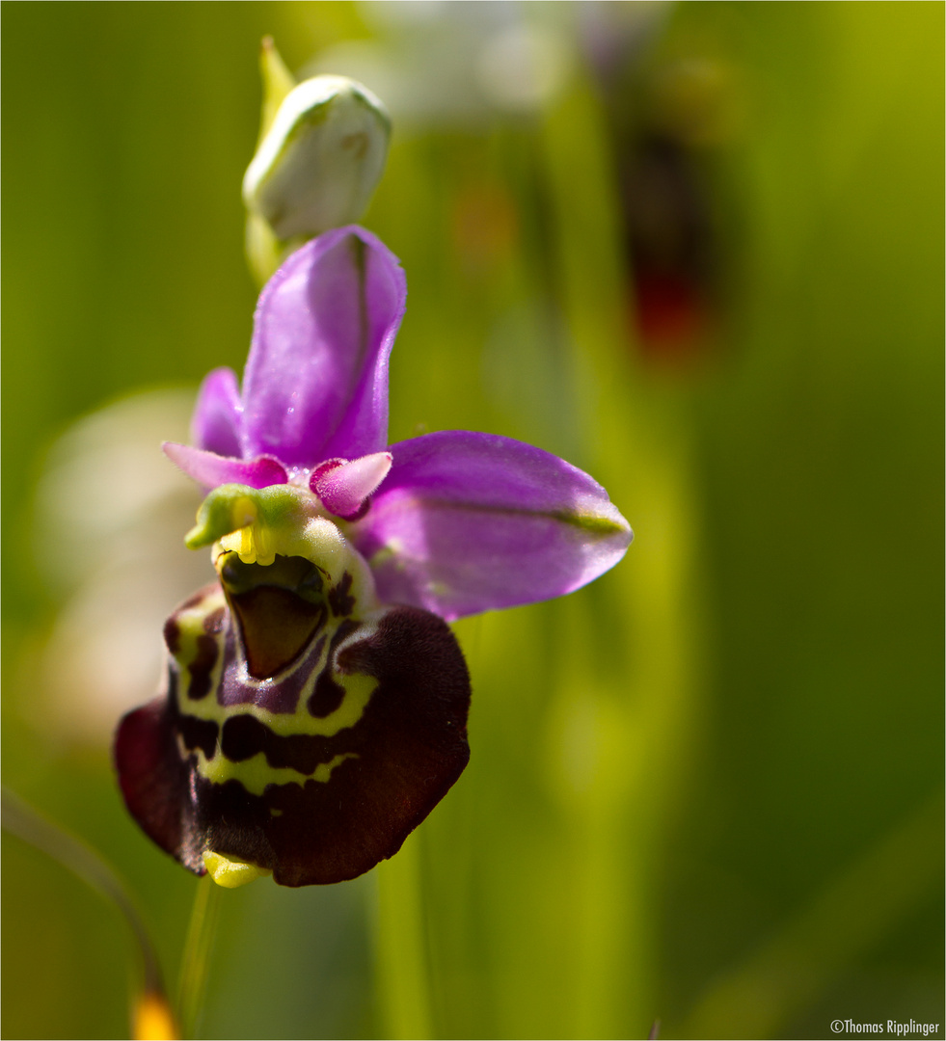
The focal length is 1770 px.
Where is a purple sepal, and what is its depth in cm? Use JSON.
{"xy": [484, 525], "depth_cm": 7.7}
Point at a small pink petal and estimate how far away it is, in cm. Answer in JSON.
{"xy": [224, 467], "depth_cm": 7.8}
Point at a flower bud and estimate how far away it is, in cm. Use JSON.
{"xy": [318, 157], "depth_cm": 7.7}
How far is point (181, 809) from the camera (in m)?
0.074
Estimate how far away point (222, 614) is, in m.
0.077
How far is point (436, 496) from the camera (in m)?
0.077
